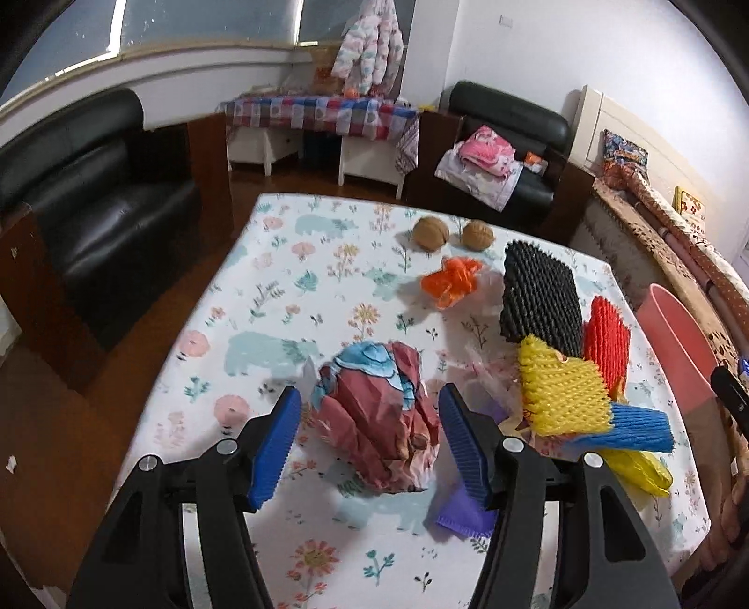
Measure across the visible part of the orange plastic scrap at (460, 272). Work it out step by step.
Real size ≈ 4.7 cm
Endpoints: (432, 296), (476, 260)
Apparent size = √((476 − 432)² + (296 − 260)²) = 57 px
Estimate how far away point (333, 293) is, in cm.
23.5
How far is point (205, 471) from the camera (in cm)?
5.9
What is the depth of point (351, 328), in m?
0.213
